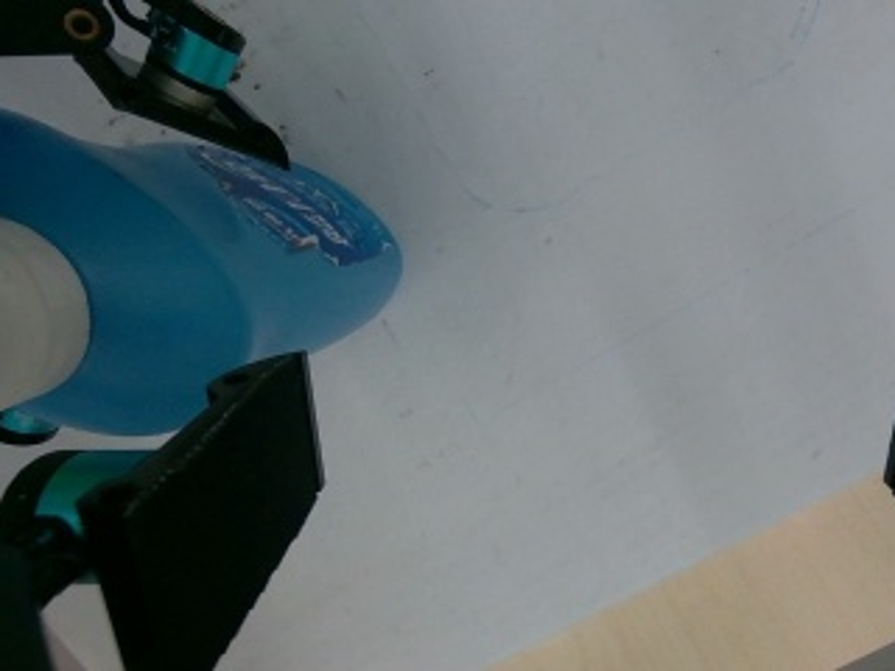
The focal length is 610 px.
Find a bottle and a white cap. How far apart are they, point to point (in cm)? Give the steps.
Bottle: pixel (155, 264), depth: about 11.4 cm
White cap: pixel (15, 300), depth: about 9.1 cm
Gap in the image plane: about 1.1 cm
Depth gap = 11.4 - 9.1 = 2.3 cm
Straight-line distance = sqrt(gap in the image plane^2 + depth gap^2) = sqrt(1.1^2 + 2.3^2) = 2.5 cm
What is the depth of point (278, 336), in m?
0.149
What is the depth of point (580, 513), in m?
0.307
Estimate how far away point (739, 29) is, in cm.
26.3
